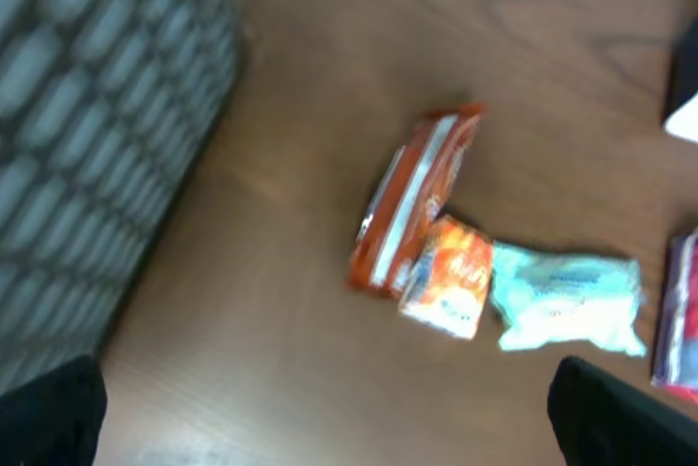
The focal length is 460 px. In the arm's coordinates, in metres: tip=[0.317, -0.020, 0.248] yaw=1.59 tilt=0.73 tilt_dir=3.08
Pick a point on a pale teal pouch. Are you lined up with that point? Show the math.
Pale teal pouch: at (566, 297)
Spot straight below the gripper: (298, 356)
Error right in the picture ≈ 0.187 m
Error up in the picture ≈ 0.041 m
Picture right, in the arm's axes = (cos(yaw), sin(yaw)) = (cos(1.59), sin(1.59)) = (-0.019, 1.000)
Picture up, in the arm's axes = (-sin(yaw), cos(yaw)) = (-1.000, -0.019)
Move = error right · picture right + error up · picture up = 0.187 · (-0.019, 1.000) + 0.041 · (-1.000, -0.019) = (-0.045, 0.186) m
Goal = tip + move = (0.317, -0.020) + (-0.045, 0.186) = (0.272, 0.166) m
Length of the move = √((-0.045)² + 0.186²) = 0.191 m
Lined up (within 0.02 m)? 0.191 ≥ 0.02, so no
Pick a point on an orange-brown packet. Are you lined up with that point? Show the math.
Orange-brown packet: at (413, 190)
Spot straight below the gripper: (298, 356)
Error right in the picture ≈ 0.083 m
Error up in the picture ≈ 0.120 m
Picture right, in the arm's axes = (cos(yaw), sin(yaw)) = (cos(1.59), sin(1.59)) = (-0.019, 1.000)
Picture up, in the arm's axes = (-sin(yaw), cos(yaw)) = (-1.000, -0.019)
Move = error right · picture right + error up · picture up = 0.083 · (-0.019, 1.000) + 0.120 · (-1.000, -0.019) = (-0.122, 0.081) m
Goal = tip + move = (0.317, -0.020) + (-0.122, 0.081) = (0.195, 0.061) m
Length of the move = √((-0.122)² + 0.081²) = 0.146 m
Lined up (within 0.02 m)? 0.146 ≥ 0.02, so no
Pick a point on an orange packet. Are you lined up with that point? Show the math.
Orange packet: at (445, 292)
Spot straight below the gripper: (298, 356)
Error right in the picture ≈ 0.102 m
Error up in the picture ≈ 0.045 m
Picture right, in the arm's axes = (cos(yaw), sin(yaw)) = (cos(1.59), sin(1.59)) = (-0.019, 1.000)
Picture up, in the arm's axes = (-sin(yaw), cos(yaw)) = (-1.000, -0.019)
Move = error right · picture right + error up · picture up = 0.102 · (-0.019, 1.000) + 0.045 · (-1.000, -0.019) = (-0.047, 0.101) m
Goal = tip + move = (0.317, -0.020) + (-0.047, 0.101) = (0.270, 0.081) m
Length of the move = √((-0.047)² + 0.101²) = 0.111 m
Lined up (within 0.02 m)? 0.111 ≥ 0.02, so no
